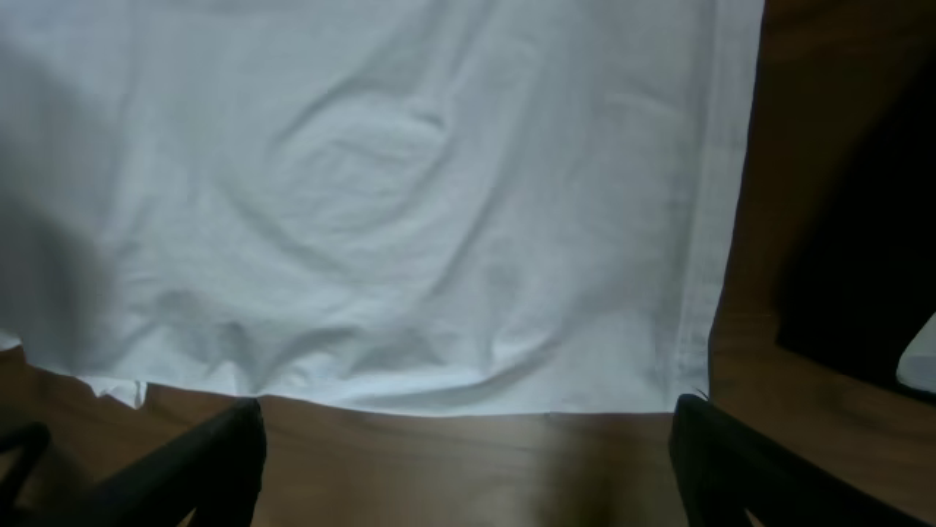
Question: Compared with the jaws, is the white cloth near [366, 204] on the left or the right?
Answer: left

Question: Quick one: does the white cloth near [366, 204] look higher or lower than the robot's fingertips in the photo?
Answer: higher

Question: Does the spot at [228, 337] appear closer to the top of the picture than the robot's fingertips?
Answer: yes

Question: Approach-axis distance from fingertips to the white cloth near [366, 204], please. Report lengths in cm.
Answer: 20.7

